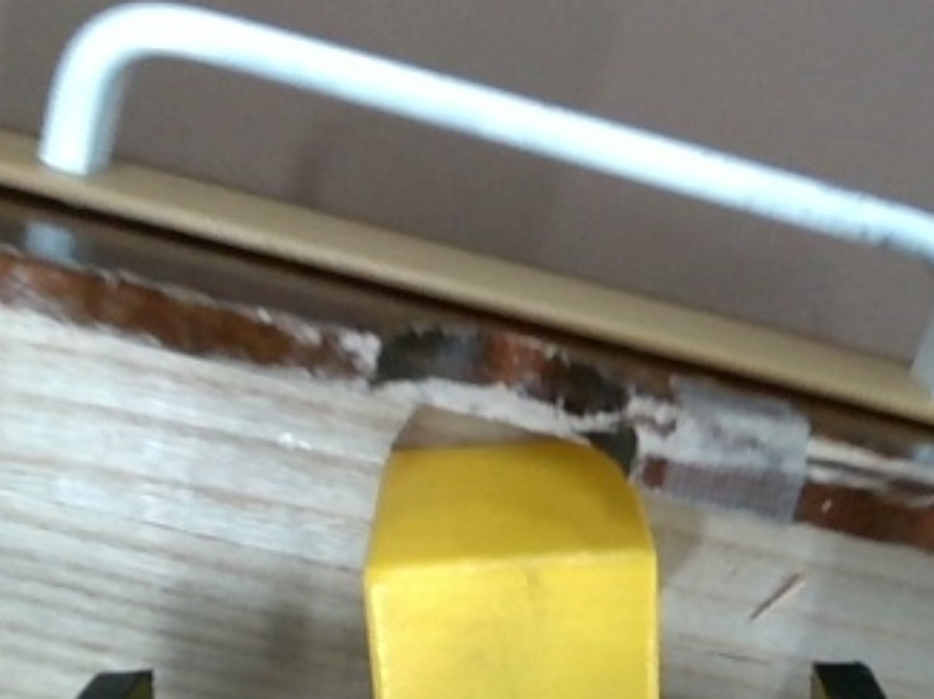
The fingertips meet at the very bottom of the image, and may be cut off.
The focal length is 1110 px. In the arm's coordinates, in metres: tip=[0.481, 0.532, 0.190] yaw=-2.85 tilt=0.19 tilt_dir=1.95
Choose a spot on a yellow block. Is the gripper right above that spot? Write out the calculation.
Yellow block: at (511, 551)
Spot straight below the gripper: (491, 607)
Gap right in the image ~ 0.004 m
Gap up in the image ~ 0.008 m
Image right, in the arm's axes = (cos(yaw), sin(yaw)) = (cos(-2.85), sin(-2.85)) = (-0.958, -0.287)
Image up, in the arm's axes = (-sin(yaw), cos(yaw)) = (0.287, -0.958)
Move = gap right * image right + gap up * image up = 0.004 * (-0.958, -0.287) + 0.008 * (0.287, -0.958) = (-0.002, -0.009) m
Goal = tip + move = (0.481, 0.532) + (-0.002, -0.009) = (0.479, 0.523) m
Distance to move = sqrt((-0.002)**2 + (-0.009)**2) = 0.009 m
Lined up (within 0.02 m)? 0.009 < 0.02, so yes
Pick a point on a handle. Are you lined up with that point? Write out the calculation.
Handle: at (136, 32)
Spot straight below the gripper: (491, 607)
Gap right in the image ~ -0.054 m
Gap up in the image ~ 0.091 m
Image right, in the arm's axes = (cos(yaw), sin(yaw)) = (cos(-2.85), sin(-2.85)) = (-0.958, -0.287)
Image up, in the arm's axes = (-sin(yaw), cos(yaw)) = (0.287, -0.958)
Move = gap right * image right + gap up * image up = -0.054 * (-0.958, -0.287) + 0.091 * (0.287, -0.958) = (0.078, -0.072) m
Goal = tip + move = (0.481, 0.532) + (0.078, -0.072) = (0.559, 0.460) m
Distance to move = sqrt(0.078**2 + (-0.072)**2) = 0.106 m
Lined up (within 0.02 m)? 0.106 >= 0.02, so no
